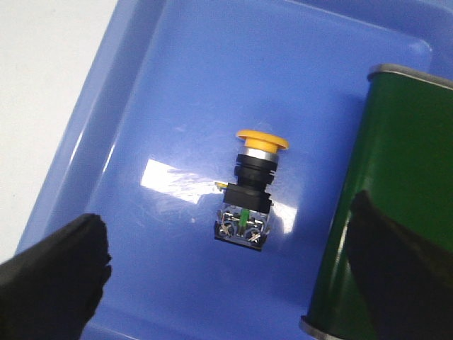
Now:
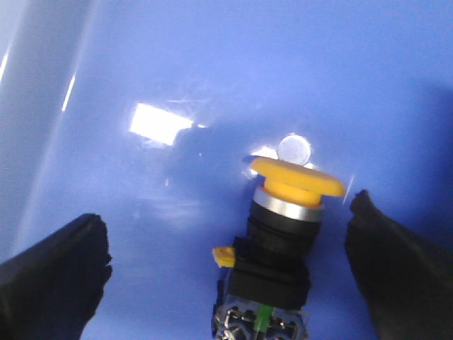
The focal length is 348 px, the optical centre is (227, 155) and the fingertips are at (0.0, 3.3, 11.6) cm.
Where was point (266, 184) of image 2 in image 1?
[246, 143]
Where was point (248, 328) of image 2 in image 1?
[235, 224]
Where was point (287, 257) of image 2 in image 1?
[257, 181]
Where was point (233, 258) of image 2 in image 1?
[226, 184]
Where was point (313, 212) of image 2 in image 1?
[272, 156]
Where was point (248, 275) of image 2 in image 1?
[234, 192]
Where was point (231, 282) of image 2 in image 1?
[225, 196]
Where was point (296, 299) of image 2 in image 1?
[263, 205]
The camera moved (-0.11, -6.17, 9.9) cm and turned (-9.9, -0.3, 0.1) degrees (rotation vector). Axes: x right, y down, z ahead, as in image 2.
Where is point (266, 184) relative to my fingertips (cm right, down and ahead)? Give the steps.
Match in image 1: (246, 143)
Lens distortion: small
Without the rotation = (246, 143) rotated by (9.9, 0.3, -0.1) degrees = (248, 82)
Shift in y = 82 - 184 = -102 px
Pixels from centre = 82 - 155 = -73 px
Depth = (focal length × move down - pixels from centre × move ahead) / shift = (348 × (-6.17) - (-73) × 9.9) / (-102) = (-2147.16 - (-722.7)) / (-102) = -1424.46 / (-102) = 14.0 cm
Right of the camera = (x - centre x) × depth / focal length = (266 - 227) × 14.0 / 348 = 1.6 cm
Down from the camera = (y - centre y) × depth / focal length = (184 - 155) × 14.0 / 348 = 1.2 cm
Offset = (right, down, depth) - fingertips = (1.6, 1.2, 14.0) - (0.0, 3.3, 11.6) = (1.6, -2.1, 2.4) cm
Between the fingers? no
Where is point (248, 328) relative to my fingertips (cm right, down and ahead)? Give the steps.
Match in image 1: (235, 224)
Lens distortion: small
Without the rotation = (235, 224) rotated by (9.9, 0.3, -0.1) degrees = (237, 163)
Shift in y = 163 - 328 = -165 px
Pixels from centre = 163 - 155 = 8 px
Depth = (focal length × move down - pixels from centre × move ahead) / shift = (348 × (-6.17) - 8 × 9.9) / (-165) = (-2147.16 - 79.2) / (-165) = -2226.36 / (-165) = 13.5 cm
Right of the camera = (x - centre x) × depth / focal length = (248 - 227) × 13.5 / 348 = 0.8 cm
Down from the camera = (y - centre y) × depth / focal length = (328 - 155) × 13.5 / 348 = 6.7 cm
Offset = (right, down, depth) - fingertips = (0.8, 6.7, 13.5) - (0.0, 3.3, 11.6) = (0.8, 3.4, 1.9) cm
Between the fingers? no
